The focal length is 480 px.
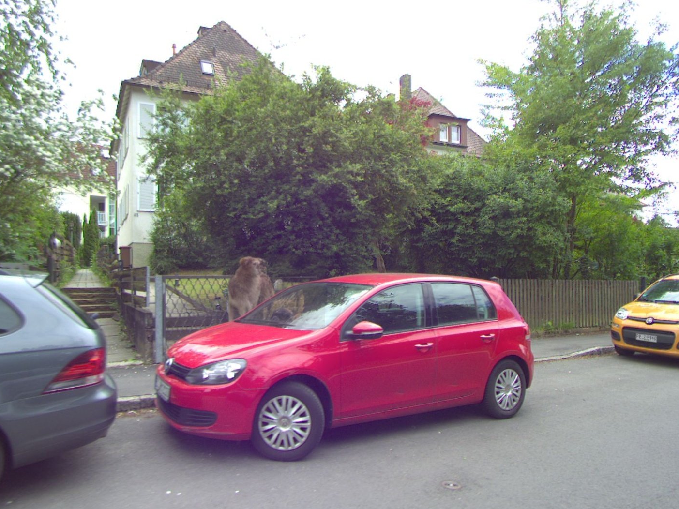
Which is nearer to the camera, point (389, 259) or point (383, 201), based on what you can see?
point (383, 201)

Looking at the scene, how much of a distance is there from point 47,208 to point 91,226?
28.1 m

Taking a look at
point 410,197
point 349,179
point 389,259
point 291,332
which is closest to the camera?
point 291,332

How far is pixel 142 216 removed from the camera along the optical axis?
19156 millimetres

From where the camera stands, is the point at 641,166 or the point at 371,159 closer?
the point at 371,159

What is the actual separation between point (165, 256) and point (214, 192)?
8559mm

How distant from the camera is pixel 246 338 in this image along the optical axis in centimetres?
380

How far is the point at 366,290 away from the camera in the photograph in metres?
4.38

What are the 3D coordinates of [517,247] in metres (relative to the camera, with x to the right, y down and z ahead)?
(4.72, -0.18, 13.23)

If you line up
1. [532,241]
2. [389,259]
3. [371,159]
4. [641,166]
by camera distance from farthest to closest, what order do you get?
[389,259], [641,166], [532,241], [371,159]

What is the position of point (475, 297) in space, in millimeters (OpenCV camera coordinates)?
(1459, 453, 5262)

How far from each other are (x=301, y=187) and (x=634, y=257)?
13.2 meters

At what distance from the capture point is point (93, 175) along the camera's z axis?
23.6ft

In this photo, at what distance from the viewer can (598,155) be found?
41.2 ft

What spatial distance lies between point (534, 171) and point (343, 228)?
5552 millimetres

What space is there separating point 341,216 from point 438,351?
462 cm

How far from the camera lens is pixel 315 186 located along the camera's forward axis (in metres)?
8.23

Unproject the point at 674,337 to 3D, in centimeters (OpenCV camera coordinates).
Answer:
(548, 132, 826)

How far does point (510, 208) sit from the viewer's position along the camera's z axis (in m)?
12.1

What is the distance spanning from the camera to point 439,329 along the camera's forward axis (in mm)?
4679

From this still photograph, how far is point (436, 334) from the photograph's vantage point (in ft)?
15.2

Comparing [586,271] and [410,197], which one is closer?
[410,197]

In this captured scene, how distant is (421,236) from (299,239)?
565 cm
